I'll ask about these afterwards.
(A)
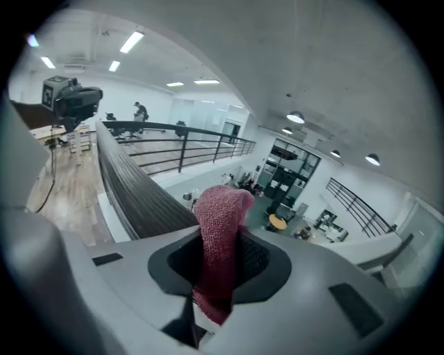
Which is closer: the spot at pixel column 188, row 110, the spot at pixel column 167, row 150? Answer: the spot at pixel column 167, row 150
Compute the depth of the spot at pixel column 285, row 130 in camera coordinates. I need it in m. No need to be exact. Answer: 4.9 m
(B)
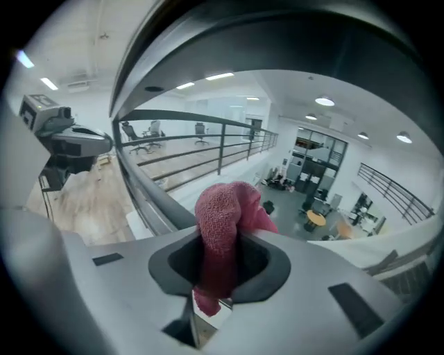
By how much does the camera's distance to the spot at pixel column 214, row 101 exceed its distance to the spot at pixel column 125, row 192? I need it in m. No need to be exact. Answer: 3.7 m
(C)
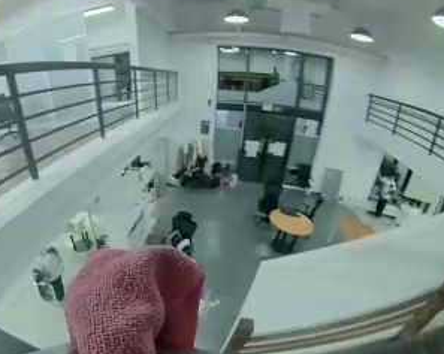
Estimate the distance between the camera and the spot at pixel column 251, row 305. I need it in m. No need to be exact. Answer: 2.2 m
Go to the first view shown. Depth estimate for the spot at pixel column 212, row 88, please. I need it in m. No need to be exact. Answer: 4.6 m
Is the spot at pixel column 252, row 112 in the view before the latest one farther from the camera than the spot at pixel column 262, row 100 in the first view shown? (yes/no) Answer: yes
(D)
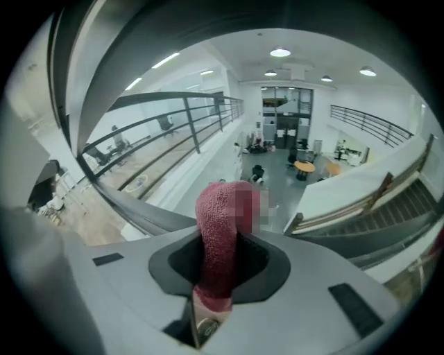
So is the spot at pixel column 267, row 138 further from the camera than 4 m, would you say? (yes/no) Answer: yes
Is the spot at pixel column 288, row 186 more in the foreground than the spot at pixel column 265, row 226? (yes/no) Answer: no
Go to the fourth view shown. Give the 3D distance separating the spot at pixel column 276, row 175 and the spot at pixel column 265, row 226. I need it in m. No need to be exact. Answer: 3.0 m
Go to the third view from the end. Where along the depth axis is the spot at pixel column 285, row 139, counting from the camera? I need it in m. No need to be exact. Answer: 6.3 m
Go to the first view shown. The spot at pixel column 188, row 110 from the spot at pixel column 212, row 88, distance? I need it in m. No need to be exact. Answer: 1.9 m
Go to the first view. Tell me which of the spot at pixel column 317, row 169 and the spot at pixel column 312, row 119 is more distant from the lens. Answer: the spot at pixel column 317, row 169
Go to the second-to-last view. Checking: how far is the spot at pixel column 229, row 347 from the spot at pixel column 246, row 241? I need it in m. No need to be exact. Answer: 3.3 m
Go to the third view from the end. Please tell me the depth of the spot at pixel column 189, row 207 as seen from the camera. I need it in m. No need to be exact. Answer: 1.1 m
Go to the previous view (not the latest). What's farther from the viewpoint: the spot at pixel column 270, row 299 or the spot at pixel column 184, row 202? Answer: the spot at pixel column 184, row 202
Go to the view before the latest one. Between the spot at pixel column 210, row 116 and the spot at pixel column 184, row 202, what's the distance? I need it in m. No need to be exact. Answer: 3.0 m
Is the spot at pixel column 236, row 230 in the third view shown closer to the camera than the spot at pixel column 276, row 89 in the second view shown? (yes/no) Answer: no
